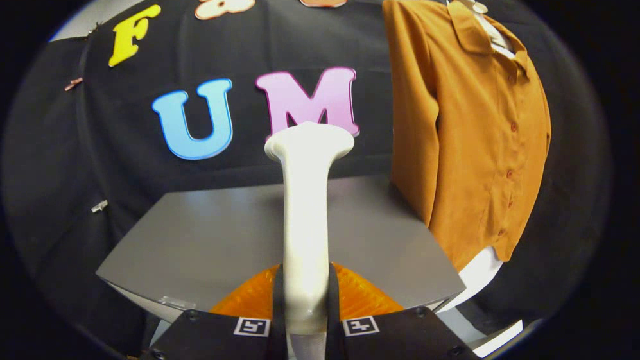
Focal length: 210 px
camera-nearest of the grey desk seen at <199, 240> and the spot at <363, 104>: grey desk seen at <199, 240>
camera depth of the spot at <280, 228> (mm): 309
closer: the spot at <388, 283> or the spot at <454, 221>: spot at <388, 283>
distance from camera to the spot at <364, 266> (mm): 228
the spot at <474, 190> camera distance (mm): 281
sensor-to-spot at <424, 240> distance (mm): 254
